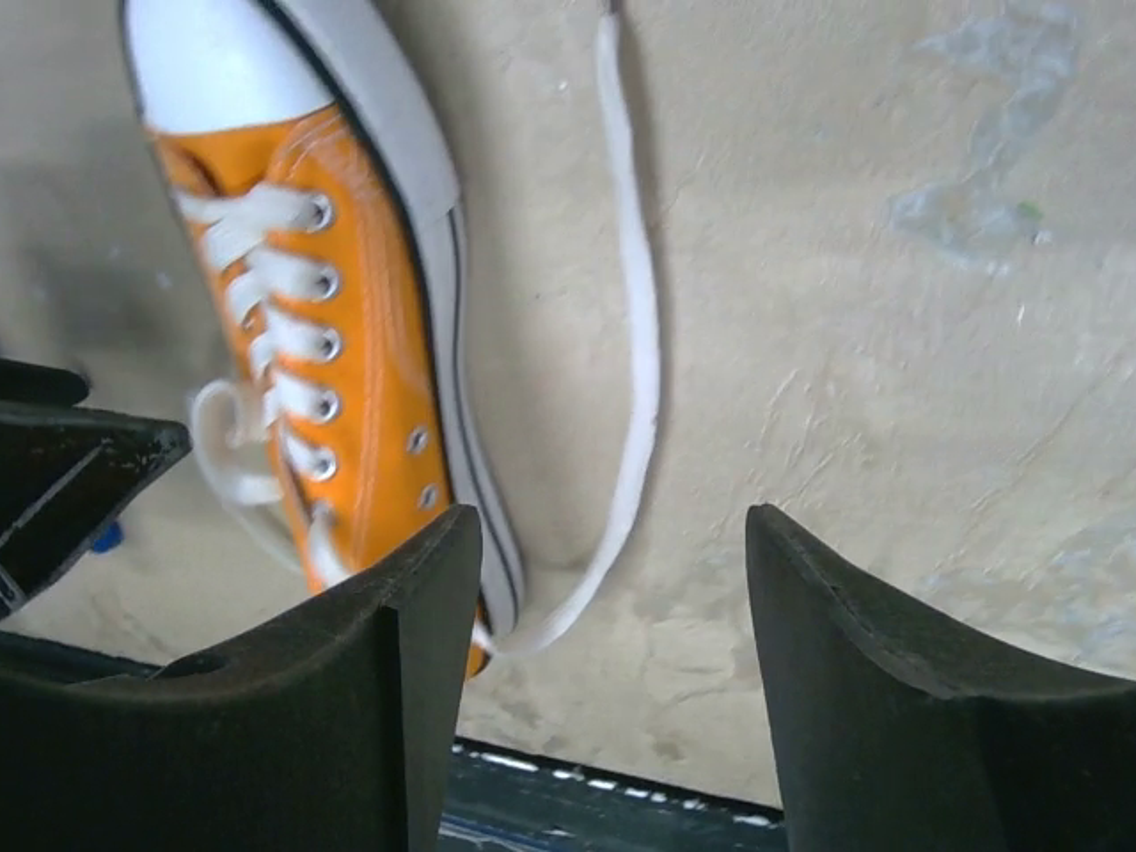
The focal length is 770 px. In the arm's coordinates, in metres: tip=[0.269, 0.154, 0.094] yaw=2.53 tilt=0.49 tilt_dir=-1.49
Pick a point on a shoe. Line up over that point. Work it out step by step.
Shoe: at (283, 105)
Where the gripper would land: (713, 343)
Error right in the picture ≈ -0.095 m
Error up in the picture ≈ 0.066 m
Picture right, in the arm's axes = (cos(yaw), sin(yaw)) = (cos(2.53), sin(2.53)) = (-0.819, 0.574)
Picture up, in the arm's axes = (-sin(yaw), cos(yaw)) = (-0.574, -0.819)
Move = error right · picture right + error up · picture up = -0.095 · (-0.819, 0.574) + 0.066 · (-0.574, -0.819) = (0.040, -0.109) m
Target = tip + move = (0.269, 0.154) + (0.040, -0.109) = (0.309, 0.045) m
Distance to move = √(0.040² + (-0.109)²) = 0.116 m
Already lined up (within 0.02 m)? 0.116 ≥ 0.02, so no
